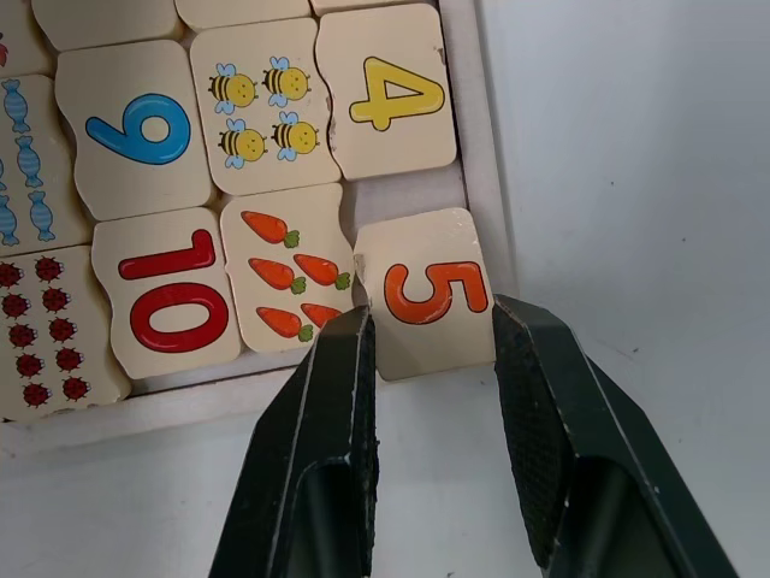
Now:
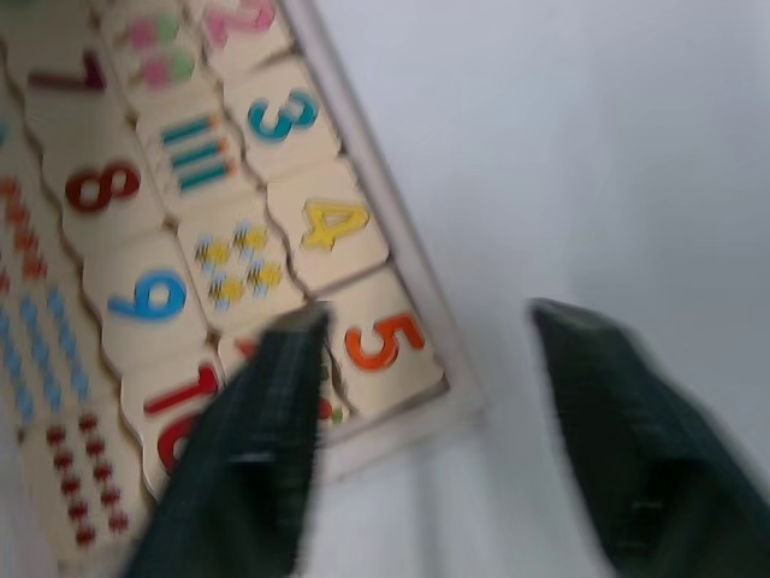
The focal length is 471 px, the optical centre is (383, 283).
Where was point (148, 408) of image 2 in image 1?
[124, 269]
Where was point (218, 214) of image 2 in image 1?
[249, 38]
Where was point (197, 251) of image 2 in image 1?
[214, 81]
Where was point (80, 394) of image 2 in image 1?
[40, 231]
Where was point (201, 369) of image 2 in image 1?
[195, 238]
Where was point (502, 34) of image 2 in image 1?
out of view
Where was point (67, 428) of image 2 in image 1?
[22, 269]
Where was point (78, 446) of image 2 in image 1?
[34, 294]
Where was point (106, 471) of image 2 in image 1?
[66, 330]
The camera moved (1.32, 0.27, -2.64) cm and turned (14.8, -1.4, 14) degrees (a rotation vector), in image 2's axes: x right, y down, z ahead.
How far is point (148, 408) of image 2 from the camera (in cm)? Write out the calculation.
Match in image 1: (124, 269)
Lens distortion: small
Without the rotation = (124, 269) rotated by (-14.8, 1.4, -14) degrees = (147, 455)
Disparity in y = 455 - 408 = 47 px
Pixels from centre = 455 - 283 = 172 px
Depth = (focal length * move down - pixels from centre * move ahead) / disparity = (471 * 0.27 - 172 * (-2.64)) / 47 = (127.17 - (-454.08)) / 47 = 581.25 / 47 = 12.4 cm
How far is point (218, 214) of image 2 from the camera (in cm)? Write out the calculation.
Match in image 1: (249, 38)
Lens distortion: small
Without the rotation = (249, 38) rotated by (-14.8, 1.4, -14) degrees = (236, 211)
Disparity in x = 236 - 218 = 18 px
Pixels from centre = 236 - 383 = -147 px
Depth = (focal length * move right - pixels from centre * move ahead) / disparity = (471 * 1.32 - (-147) * (-2.64)) / 18 = (621.72 - 388.08) / 18 = 233.64 / 18 = 13.0 cm
